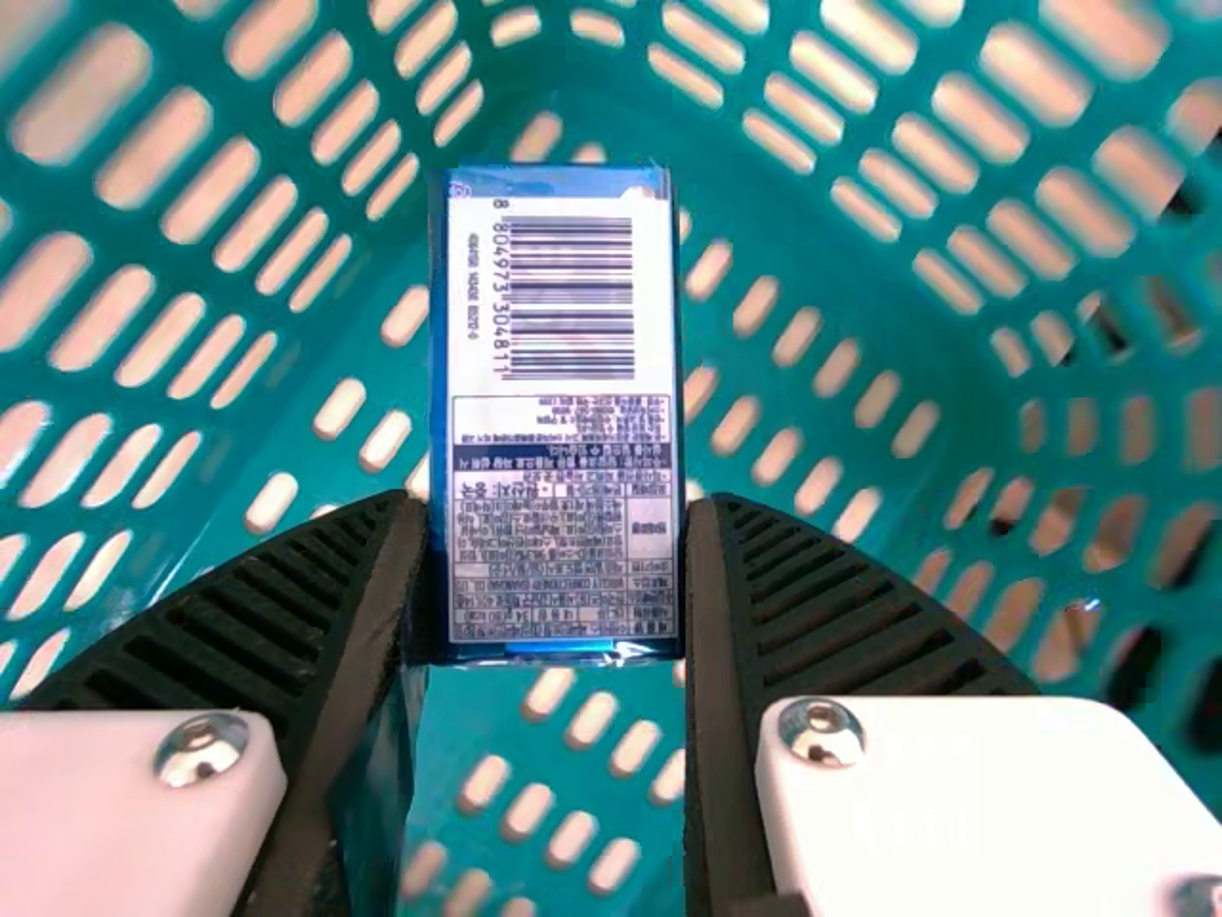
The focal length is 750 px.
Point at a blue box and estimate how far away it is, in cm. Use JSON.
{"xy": [562, 432], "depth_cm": 11.7}
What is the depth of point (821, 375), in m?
0.259
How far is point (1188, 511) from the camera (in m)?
0.172
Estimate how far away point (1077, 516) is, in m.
0.199
